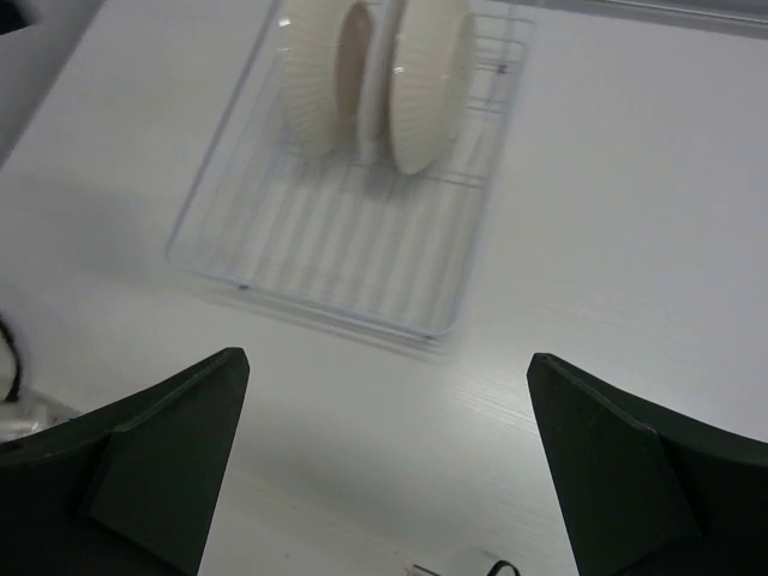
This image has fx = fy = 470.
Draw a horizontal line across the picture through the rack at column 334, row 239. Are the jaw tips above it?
No
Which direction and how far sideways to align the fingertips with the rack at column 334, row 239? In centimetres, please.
Left 6.5 cm
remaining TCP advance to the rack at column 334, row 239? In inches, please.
13.6 in
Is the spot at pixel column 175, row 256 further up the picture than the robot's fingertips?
Yes
